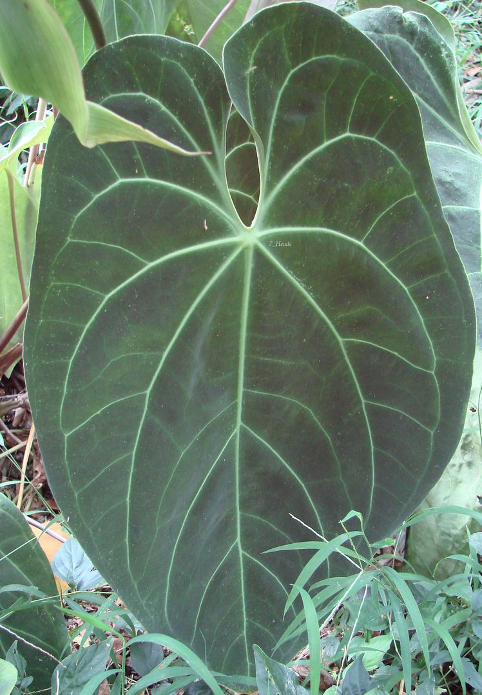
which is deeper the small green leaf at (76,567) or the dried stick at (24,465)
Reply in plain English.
That's the dried stick.
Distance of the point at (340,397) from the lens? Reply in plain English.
Approximately 66.6 cm.
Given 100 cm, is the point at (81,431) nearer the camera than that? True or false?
True
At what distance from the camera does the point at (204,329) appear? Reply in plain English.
That's 63.8 cm.
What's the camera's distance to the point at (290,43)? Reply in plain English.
Approximately 59.7 cm.
